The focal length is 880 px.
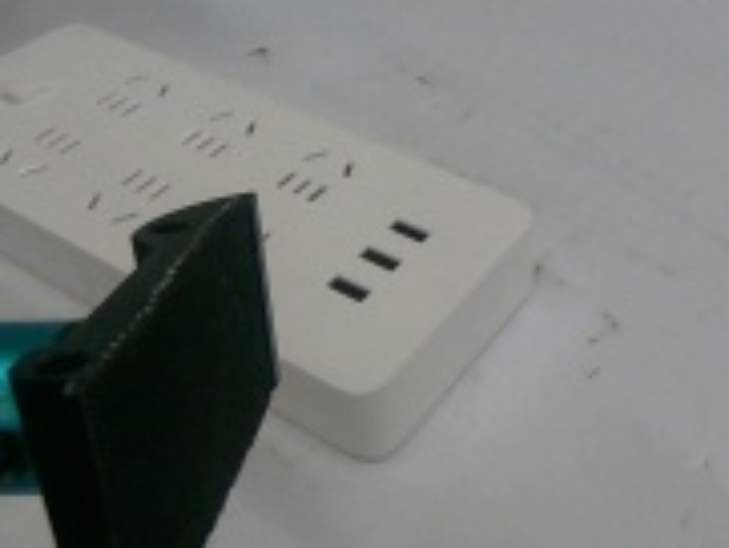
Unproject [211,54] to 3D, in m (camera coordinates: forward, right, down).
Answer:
(0.400, -0.064, -0.095)

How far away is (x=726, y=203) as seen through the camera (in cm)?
29.9

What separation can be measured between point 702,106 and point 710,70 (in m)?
0.029

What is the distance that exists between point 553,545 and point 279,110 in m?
0.174

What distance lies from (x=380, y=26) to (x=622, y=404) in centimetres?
23.3

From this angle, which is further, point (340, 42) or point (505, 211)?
point (340, 42)

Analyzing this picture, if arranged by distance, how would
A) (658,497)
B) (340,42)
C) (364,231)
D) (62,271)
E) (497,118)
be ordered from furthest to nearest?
1. (340,42)
2. (497,118)
3. (62,271)
4. (364,231)
5. (658,497)

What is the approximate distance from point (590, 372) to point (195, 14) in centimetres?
27.2

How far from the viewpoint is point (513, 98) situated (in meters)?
0.357

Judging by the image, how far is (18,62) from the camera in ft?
1.137

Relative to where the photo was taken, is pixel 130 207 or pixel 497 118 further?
pixel 497 118

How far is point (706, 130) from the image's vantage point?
32.9 centimetres

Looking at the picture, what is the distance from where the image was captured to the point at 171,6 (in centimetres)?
43.5

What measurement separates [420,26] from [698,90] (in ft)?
0.429

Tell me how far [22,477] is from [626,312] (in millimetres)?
214

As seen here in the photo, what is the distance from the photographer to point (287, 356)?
0.757ft

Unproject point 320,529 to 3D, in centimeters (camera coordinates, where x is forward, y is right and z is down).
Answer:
(22.7, -1.0, 6.5)

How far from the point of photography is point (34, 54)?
0.351m

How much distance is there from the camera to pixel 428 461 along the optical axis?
23.8cm

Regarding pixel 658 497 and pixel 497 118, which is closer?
pixel 658 497

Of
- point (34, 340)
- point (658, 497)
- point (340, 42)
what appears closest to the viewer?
point (34, 340)

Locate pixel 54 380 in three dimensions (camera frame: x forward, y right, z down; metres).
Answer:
(0.074, -0.024, 0.008)

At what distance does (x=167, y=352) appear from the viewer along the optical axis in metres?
0.089
